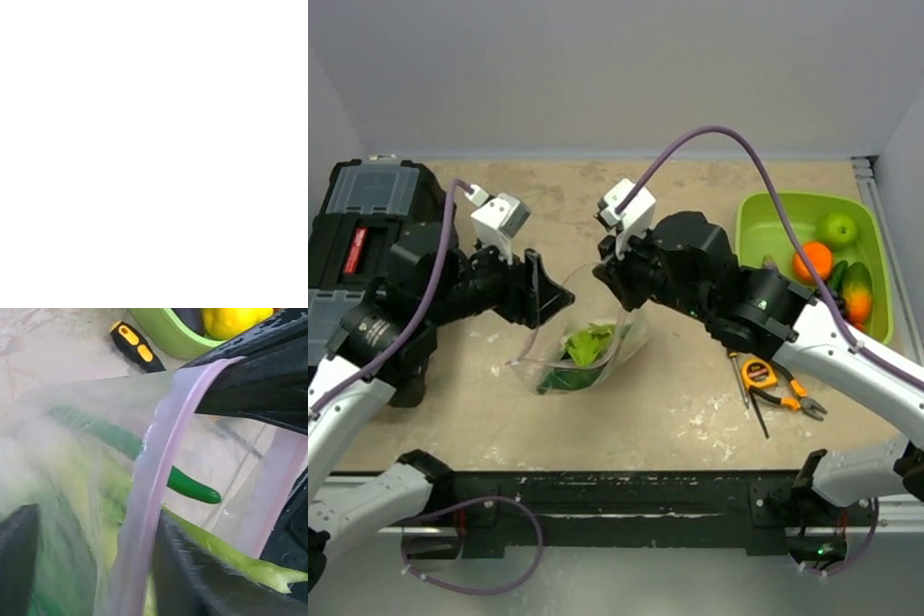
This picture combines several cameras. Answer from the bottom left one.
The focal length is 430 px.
1. Need to know the nearer one: the zipper at pixel [155, 473] or the surface at [257, 589].
a: the surface at [257, 589]
b: the zipper at pixel [155, 473]
a: the surface at [257, 589]
2. Need to know the nearer one: the surface at [154, 447] or the surface at [202, 612].
a: the surface at [202, 612]
b: the surface at [154, 447]
a: the surface at [202, 612]
3. Need to know the nearer one: the surface at [221, 390] or the surface at [141, 318].
a: the surface at [221, 390]
b: the surface at [141, 318]
a: the surface at [221, 390]
4. Is it more than 0.3 m from the camera to the surface at [301, 489]?
a: Yes
b: No
a: Yes
5. What depth would a depth sensor at the camera report for the surface at [264, 444]?
a: 0.92 m
b: 0.59 m
c: 1.42 m
d: 0.38 m
b: 0.59 m
6. Could you tell me how far apart the surface at [257, 589] and the zipper at pixel [155, 473] really are?
a: 0.05 m
b: 0.01 m
c: 0.02 m
a: 0.05 m
